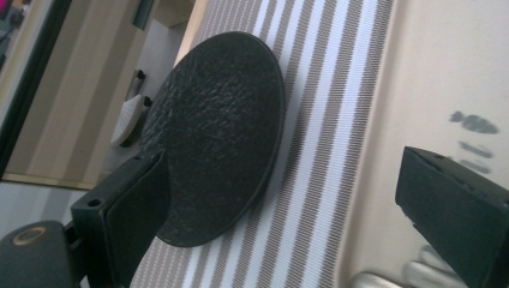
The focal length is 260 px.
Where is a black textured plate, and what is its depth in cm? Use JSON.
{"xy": [214, 123], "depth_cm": 25.5}
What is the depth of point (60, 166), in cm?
107.1
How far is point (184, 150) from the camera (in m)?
0.271
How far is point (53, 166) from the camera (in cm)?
105.3
